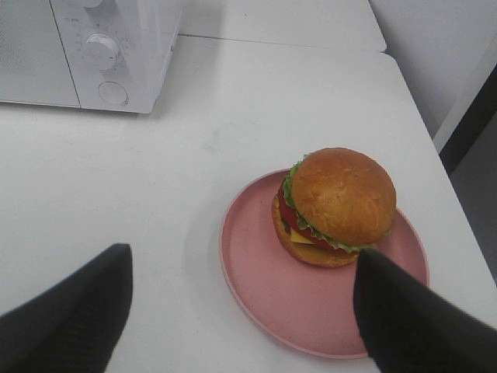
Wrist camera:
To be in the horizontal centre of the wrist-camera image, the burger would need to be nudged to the left.
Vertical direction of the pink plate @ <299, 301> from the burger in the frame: down
